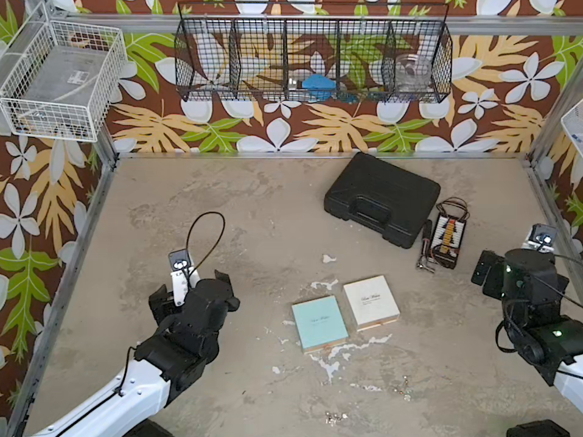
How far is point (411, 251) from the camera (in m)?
1.03
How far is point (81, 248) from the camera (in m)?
1.10
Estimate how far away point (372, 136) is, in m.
1.23
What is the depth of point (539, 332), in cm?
58.6
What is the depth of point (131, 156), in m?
1.26
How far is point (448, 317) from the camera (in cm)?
94.0
